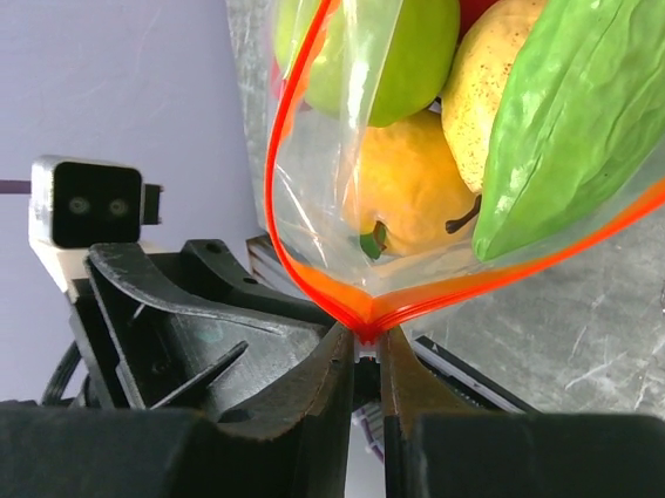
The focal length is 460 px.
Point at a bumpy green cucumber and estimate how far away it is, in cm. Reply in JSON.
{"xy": [608, 66], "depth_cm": 12.5}
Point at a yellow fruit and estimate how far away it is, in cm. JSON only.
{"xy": [490, 45], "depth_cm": 16.7}
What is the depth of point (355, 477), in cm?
57.1
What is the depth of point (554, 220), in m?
0.15
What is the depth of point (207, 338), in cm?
17.8
